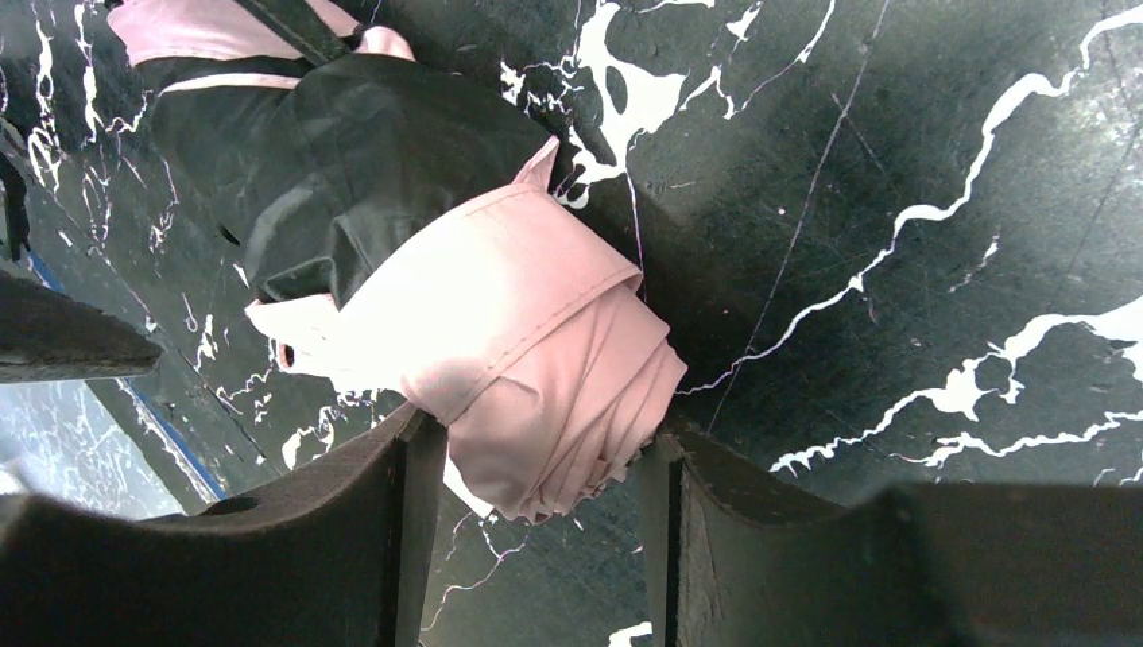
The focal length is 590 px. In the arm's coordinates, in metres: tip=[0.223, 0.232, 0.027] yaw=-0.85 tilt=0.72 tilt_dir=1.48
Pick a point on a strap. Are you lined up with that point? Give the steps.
Strap: pixel (303, 39)
Spot straight below the gripper: (573, 375)
Offset right in the image ~ -0.037 m
Offset up in the image ~ 0.083 m
Image right, in the arm's axes = (cos(yaw), sin(yaw)) = (cos(-0.85), sin(-0.85)) = (0.660, -0.751)
Image up, in the arm's axes = (-sin(yaw), cos(yaw)) = (0.751, 0.660)
Move = offset right * image right + offset up * image up = -0.037 * (0.660, -0.751) + 0.083 * (0.751, 0.660) = (0.038, 0.083) m
Goal = tip + move = (0.223, 0.232) + (0.038, 0.083) = (0.261, 0.315) m
Distance to move = sqrt(0.038**2 + 0.083**2) = 0.091 m
Lined up (within 0.02 m)? 0.091 >= 0.02, so no
